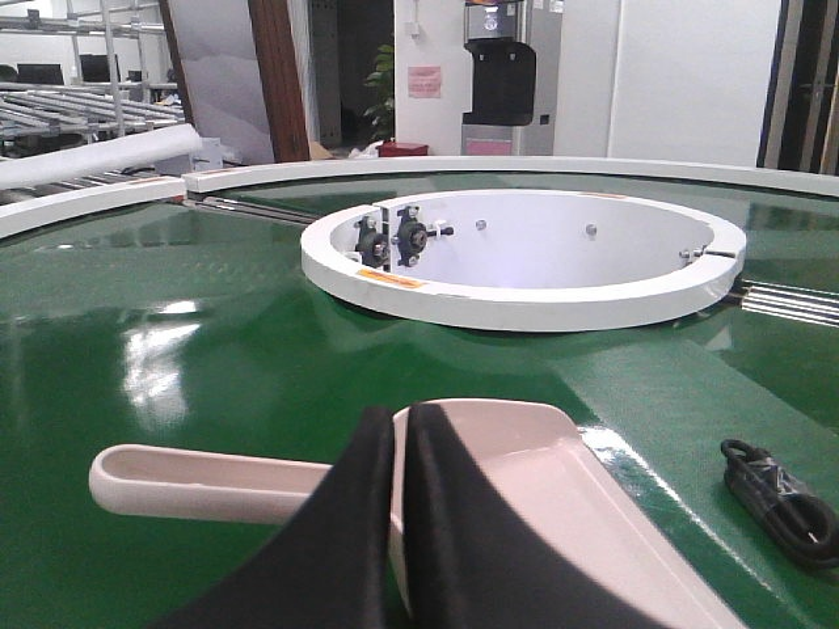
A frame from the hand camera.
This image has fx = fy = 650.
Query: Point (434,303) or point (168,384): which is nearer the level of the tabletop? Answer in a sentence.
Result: Of point (434,303) and point (168,384), point (168,384) is lower.
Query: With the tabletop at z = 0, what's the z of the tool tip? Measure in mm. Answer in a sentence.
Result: The fingertips are 183 mm off the tabletop.
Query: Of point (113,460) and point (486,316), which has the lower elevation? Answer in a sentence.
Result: The one that's lower is point (486,316).
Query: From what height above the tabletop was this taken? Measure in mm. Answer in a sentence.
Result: The lens's height over the tabletop is 249 mm.
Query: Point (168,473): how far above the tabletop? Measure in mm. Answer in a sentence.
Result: Relative to the tabletop, the height of point (168,473) is 81 mm.
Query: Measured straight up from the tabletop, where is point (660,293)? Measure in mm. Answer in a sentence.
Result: Relative to the tabletop, the height of point (660,293) is 37 mm.
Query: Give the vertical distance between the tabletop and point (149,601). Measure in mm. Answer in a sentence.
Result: Relative to the tabletop, the height of point (149,601) is 0 mm.
